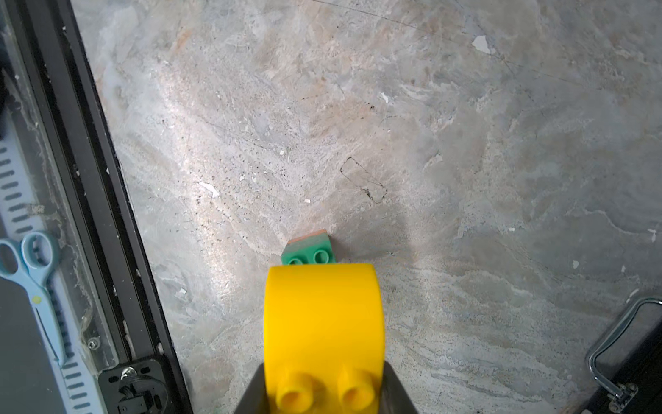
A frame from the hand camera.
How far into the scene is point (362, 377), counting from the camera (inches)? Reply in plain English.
The distance from the camera to point (362, 377) is 3.0 in.
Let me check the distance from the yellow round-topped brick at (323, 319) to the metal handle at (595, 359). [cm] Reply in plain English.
Taking depth into account, the yellow round-topped brick at (323, 319) and the metal handle at (595, 359) are 41.4 cm apart.
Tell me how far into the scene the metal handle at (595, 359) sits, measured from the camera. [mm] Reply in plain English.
The metal handle at (595, 359) sits 330 mm from the camera.
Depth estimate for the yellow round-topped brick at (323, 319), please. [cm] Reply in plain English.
In camera coordinates, the yellow round-topped brick at (323, 319) has a depth of 7.6 cm.
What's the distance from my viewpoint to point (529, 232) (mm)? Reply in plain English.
From the viewpoint of this photo, point (529, 232) is 326 mm away.
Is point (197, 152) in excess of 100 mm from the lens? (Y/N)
Y
